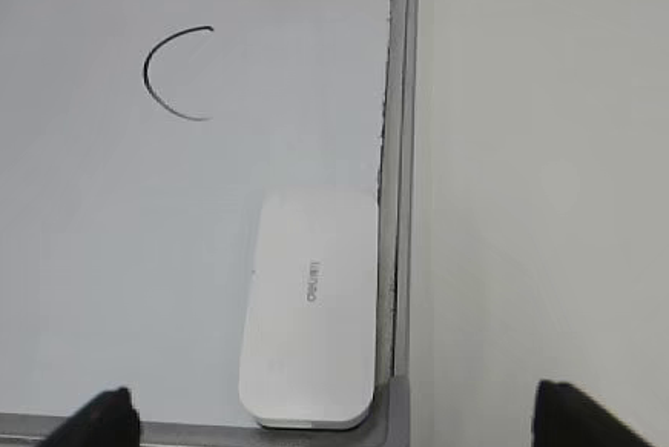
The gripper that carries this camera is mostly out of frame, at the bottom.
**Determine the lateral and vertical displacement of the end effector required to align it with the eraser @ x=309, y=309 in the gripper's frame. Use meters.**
left 0.007 meters, then down 0.086 meters

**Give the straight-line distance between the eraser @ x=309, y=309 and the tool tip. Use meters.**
0.234 meters

